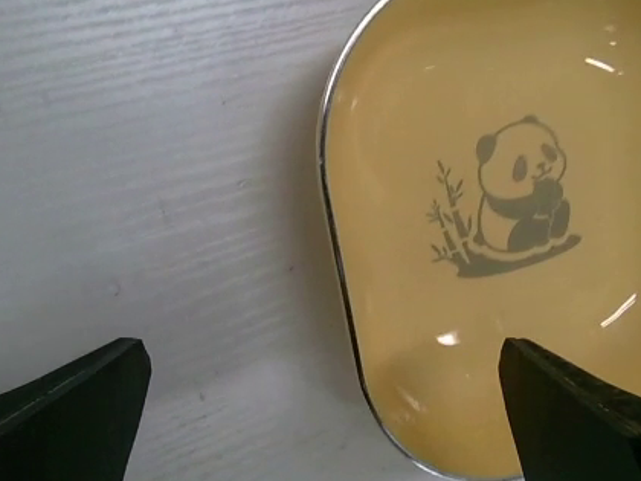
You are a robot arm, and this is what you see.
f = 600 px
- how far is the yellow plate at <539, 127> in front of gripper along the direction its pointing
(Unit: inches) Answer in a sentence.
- Projected onto the approach axis, the distance from the fingertips to the yellow plate at <539, 127> comes to 2.9 inches.
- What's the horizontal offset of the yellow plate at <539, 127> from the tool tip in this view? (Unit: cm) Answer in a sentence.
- Lining my fingers up with the yellow plate at <539, 127> takes a sideways move of 6.7 centimeters to the right.
